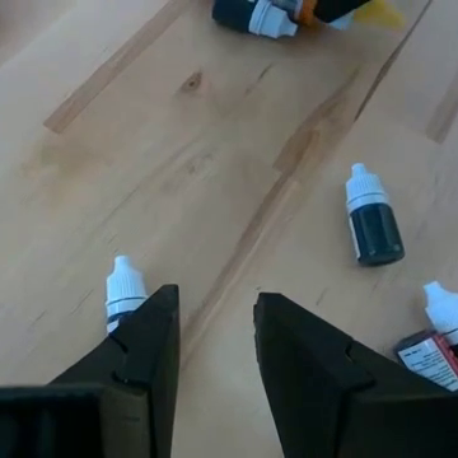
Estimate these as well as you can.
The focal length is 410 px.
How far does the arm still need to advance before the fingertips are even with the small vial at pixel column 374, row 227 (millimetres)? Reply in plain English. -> Along the gripper's pointing direction, the small vial at pixel column 374, row 227 lies ahead of the fingertips by 71mm.
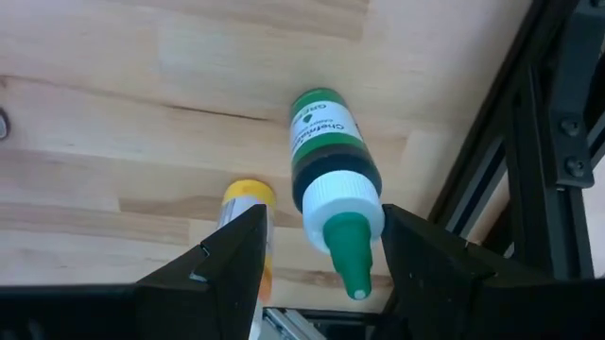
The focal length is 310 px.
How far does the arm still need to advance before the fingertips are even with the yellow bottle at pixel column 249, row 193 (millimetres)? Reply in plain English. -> Along the gripper's pointing direction, the yellow bottle at pixel column 249, row 193 lies ahead of the fingertips by 78mm.
